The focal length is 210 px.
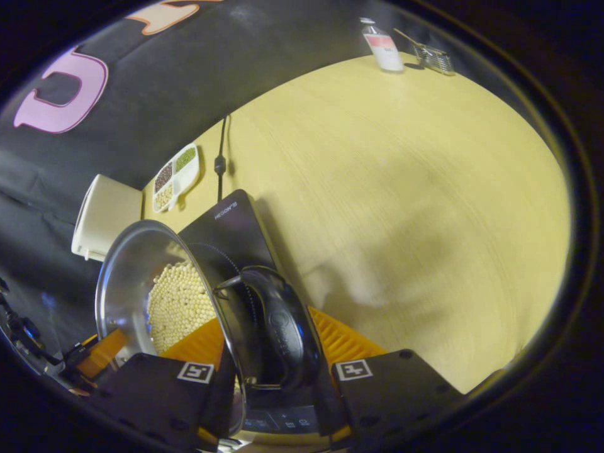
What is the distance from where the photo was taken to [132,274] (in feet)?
0.658

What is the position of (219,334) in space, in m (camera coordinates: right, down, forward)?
(-0.046, 0.073, 0.096)

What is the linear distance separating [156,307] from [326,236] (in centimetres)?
25.0

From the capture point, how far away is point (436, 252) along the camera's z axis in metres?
0.172

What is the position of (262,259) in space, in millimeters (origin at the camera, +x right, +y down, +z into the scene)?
(-35, 34, 179)

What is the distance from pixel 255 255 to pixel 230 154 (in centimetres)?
26.0

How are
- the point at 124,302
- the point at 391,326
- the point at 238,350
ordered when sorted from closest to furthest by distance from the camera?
the point at 238,350, the point at 391,326, the point at 124,302

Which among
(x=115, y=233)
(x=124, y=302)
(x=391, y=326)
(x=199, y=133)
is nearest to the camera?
(x=391, y=326)

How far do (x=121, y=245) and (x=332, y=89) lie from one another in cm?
47.9

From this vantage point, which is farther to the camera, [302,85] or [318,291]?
[302,85]

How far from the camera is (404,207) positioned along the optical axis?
0.670ft

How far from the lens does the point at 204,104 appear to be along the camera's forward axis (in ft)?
1.123

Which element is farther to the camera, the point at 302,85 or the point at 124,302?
the point at 302,85

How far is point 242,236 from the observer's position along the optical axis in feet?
0.645

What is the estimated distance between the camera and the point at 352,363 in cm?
6.6

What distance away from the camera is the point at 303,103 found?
1.075ft

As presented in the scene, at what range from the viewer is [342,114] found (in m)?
0.283

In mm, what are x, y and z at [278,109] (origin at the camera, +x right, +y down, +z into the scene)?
(-37, -273, 347)

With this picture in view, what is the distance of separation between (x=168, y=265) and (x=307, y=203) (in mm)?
197

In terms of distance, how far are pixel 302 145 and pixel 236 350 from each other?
0.299 m

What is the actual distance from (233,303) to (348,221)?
6.21 inches

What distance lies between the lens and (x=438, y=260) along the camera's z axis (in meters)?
0.168

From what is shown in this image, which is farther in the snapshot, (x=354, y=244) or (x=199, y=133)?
(x=199, y=133)
